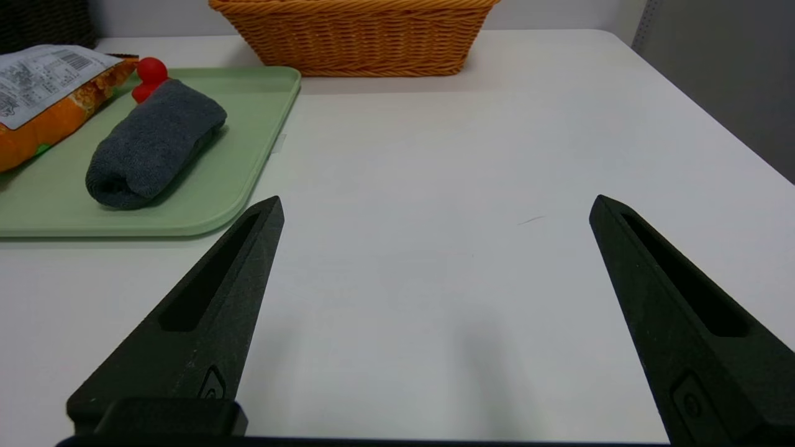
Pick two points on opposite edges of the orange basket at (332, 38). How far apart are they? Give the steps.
Actual span ≈ 23.9 cm
Opposite edges: (243, 38), (474, 38)
Span in pixels = 474 - 243 = 231 px
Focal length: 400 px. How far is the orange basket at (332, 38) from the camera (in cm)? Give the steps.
Distance from the camera = focal length · actual span / span in pixels = 400 · 23.9 / 231 = 41.4 cm
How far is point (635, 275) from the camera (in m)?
0.093
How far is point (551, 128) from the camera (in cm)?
35.9
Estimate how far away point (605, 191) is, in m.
0.290
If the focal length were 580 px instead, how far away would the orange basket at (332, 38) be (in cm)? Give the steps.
Distance from the camera = focal length · actual span / span in pixels = 580 · 23.9 / 231 = 60.0 cm
